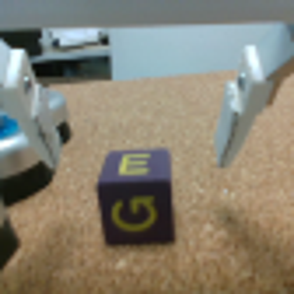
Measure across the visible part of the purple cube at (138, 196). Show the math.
Actual size: about 3.2 cm
Edges: (99, 198), (169, 195)
Apparent size = sqrt((169 - 99)^2 + (198 - 195)^2) = 70 px
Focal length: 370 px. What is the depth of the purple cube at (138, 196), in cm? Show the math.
Distance = focal length * actual size / apparent size = 370 * 3.2 / 70 = 16.9 cm
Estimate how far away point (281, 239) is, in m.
0.177
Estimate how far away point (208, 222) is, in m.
0.194
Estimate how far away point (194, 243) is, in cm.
17.9
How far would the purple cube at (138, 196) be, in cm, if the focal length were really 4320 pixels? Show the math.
Distance = focal length * actual size / apparent size = 4320 * 3.2 / 70 = 197.5 cm
